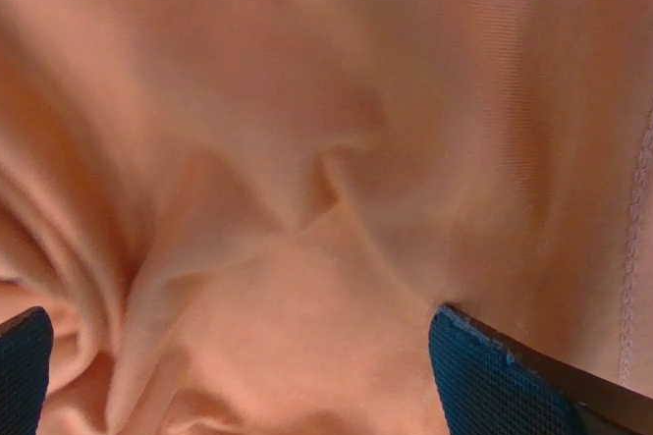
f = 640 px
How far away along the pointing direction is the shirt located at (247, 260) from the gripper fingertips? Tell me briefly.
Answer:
1.3 centimeters along the approach axis.
